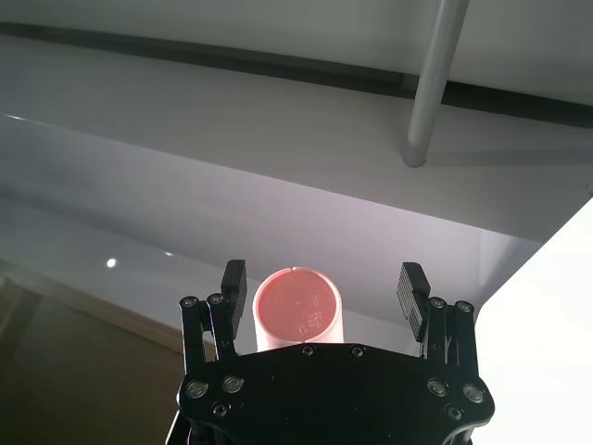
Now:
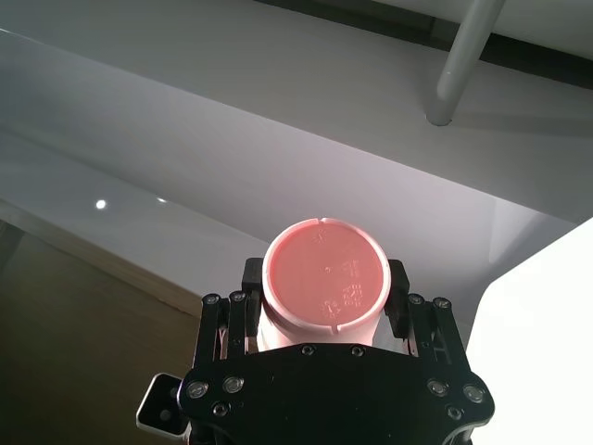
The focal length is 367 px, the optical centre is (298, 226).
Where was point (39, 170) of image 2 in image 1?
[54, 236]
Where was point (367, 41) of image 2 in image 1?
[344, 97]
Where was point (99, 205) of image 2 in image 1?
[109, 264]
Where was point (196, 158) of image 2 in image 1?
[200, 214]
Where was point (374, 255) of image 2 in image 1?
[333, 294]
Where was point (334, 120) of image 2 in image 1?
[321, 170]
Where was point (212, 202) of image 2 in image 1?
[217, 253]
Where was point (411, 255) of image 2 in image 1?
hidden
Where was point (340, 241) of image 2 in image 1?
[309, 286]
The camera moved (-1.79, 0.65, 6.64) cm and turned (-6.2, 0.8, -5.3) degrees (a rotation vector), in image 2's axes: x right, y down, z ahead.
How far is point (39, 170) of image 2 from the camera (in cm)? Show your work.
Match in image 1: (54, 236)
Lens distortion: small
Without the rotation = (54, 236) rotated by (6.2, -0.8, 5.3) degrees = (47, 173)
Shift in x = 47 - 39 = 8 px, too small to triangulate
Estimated depth ≈ 133.7 cm
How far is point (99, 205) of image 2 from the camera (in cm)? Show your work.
Match in image 1: (109, 264)
Lens distortion: small
Without the rotation = (109, 264) rotated by (6.2, -0.8, 5.3) degrees = (102, 206)
Shift in x = 102 - 99 = 3 px, too small to triangulate
Estimated depth ≈ 125.7 cm
